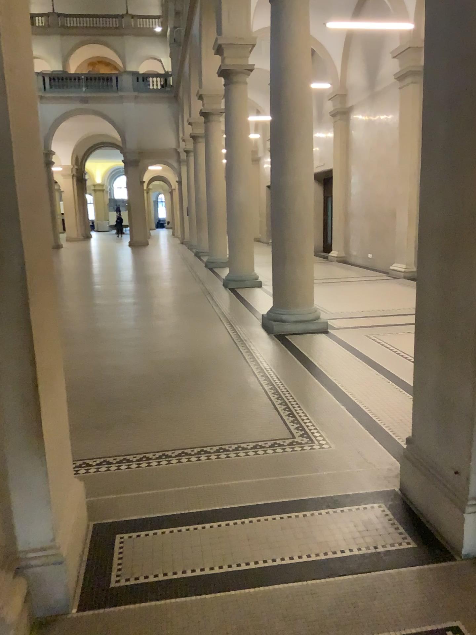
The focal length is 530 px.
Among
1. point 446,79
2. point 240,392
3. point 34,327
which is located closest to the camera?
point 34,327

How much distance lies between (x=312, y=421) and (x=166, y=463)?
3.73ft

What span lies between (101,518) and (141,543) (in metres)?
0.31

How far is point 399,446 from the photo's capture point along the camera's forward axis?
3.36 meters

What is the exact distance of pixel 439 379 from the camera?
2498 mm

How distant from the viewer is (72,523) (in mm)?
2205

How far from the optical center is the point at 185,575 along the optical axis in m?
2.22

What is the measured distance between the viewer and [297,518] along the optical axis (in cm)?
261

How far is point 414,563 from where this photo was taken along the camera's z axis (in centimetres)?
226

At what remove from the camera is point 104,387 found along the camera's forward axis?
4.61m

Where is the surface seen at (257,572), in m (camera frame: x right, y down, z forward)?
(0.09, 1.11, 2.22)

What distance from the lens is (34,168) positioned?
6.20 feet

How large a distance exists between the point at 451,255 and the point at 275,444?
172cm

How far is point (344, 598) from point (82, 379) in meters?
3.28

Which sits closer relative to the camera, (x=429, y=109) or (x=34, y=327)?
(x=34, y=327)

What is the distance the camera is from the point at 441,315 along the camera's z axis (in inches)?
97.3

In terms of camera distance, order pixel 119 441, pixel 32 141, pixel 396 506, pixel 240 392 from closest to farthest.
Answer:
1. pixel 32 141
2. pixel 396 506
3. pixel 119 441
4. pixel 240 392

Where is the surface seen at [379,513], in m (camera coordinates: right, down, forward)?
(0.71, 1.01, 2.63)

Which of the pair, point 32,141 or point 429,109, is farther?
point 429,109

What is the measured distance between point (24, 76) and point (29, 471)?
1449 mm

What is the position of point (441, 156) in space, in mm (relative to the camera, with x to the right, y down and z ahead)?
(903, -682, 2330)

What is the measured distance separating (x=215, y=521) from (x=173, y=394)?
6.30 ft
